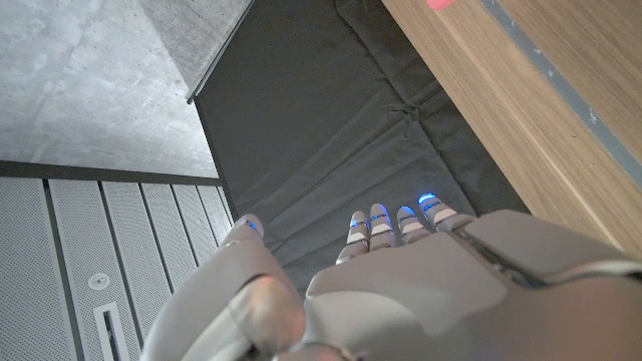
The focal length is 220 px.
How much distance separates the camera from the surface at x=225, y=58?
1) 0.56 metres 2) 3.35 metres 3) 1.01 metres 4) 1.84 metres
3

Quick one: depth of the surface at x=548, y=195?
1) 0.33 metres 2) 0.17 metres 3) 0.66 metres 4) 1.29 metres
1

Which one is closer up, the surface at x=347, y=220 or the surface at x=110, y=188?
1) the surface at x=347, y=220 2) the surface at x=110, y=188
1

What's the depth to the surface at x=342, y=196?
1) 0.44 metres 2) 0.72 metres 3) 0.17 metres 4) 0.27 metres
2

